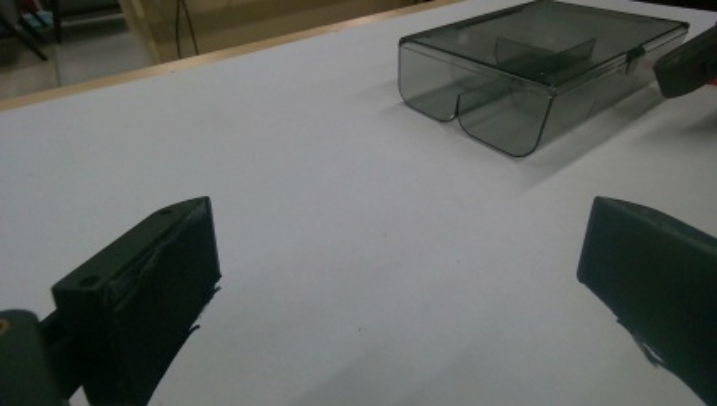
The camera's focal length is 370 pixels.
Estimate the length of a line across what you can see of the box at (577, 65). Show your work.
Physical size ≈ 19.9 cm
Edges: (415, 109), (684, 36)
Apparent size = √((684 − 415)² + (109 − 36)²) = 279 px
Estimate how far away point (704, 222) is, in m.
0.18
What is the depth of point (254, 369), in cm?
13.2
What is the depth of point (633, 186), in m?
0.20
